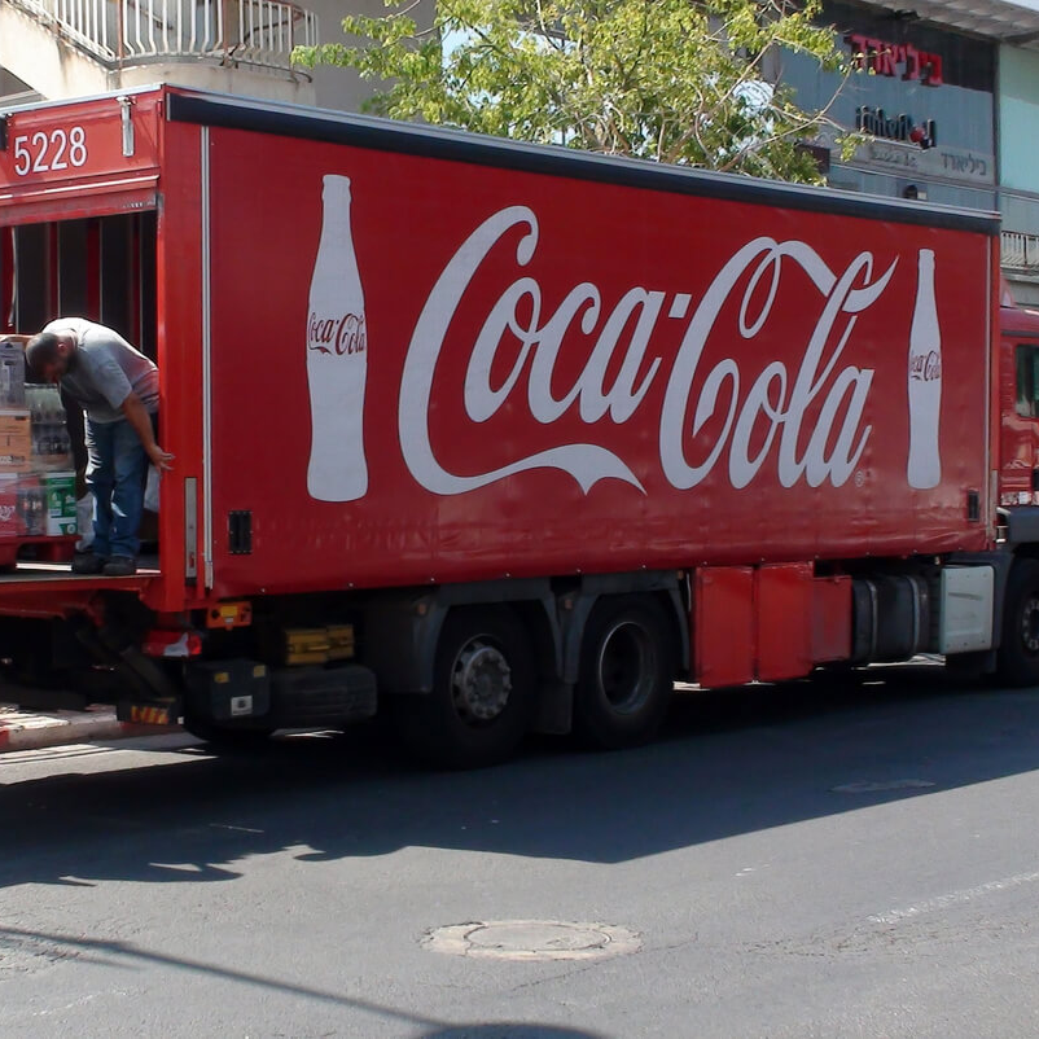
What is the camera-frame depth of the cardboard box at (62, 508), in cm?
918.0
